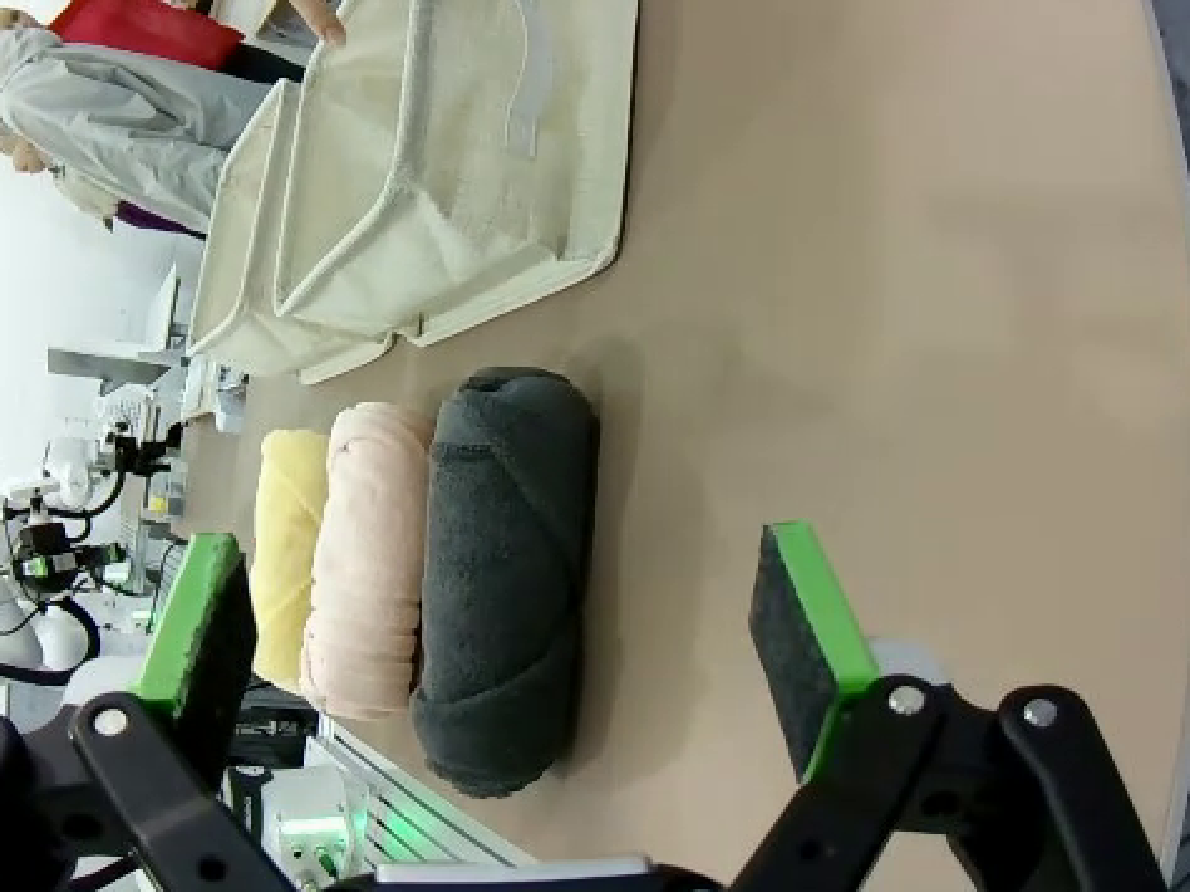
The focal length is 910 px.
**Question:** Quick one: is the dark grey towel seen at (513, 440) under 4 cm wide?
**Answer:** Nope

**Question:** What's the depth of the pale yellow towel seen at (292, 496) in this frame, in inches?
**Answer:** 29.0 in

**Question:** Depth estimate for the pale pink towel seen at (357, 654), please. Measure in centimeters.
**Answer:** 55.7 cm

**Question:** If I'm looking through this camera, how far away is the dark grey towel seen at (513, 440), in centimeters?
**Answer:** 42.0 cm

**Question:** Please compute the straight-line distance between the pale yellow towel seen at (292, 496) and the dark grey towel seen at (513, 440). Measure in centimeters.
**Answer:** 38.0 cm

